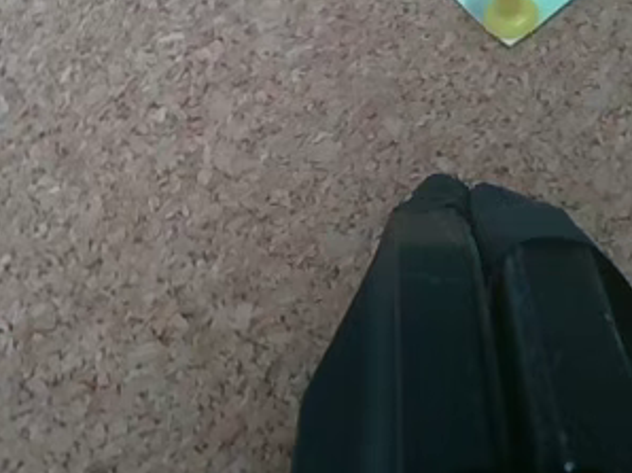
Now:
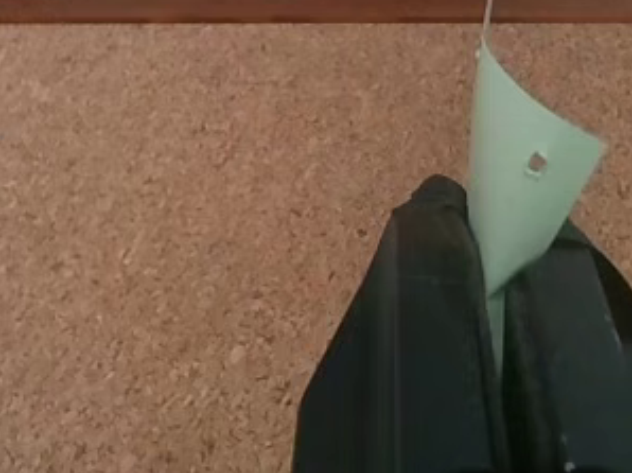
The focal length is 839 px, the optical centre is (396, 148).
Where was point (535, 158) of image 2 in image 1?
moved
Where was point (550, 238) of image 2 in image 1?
on the gripper
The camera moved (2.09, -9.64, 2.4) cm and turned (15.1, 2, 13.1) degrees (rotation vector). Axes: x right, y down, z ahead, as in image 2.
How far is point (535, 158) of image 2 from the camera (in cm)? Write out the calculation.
Same point in image 1: it moved, so can't triangulate
Depth ≈ 8.4 cm
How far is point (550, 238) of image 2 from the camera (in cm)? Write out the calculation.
Same point in image 1: it moves with the camera, so can't triangulate
Depth ≈ 7.6 cm
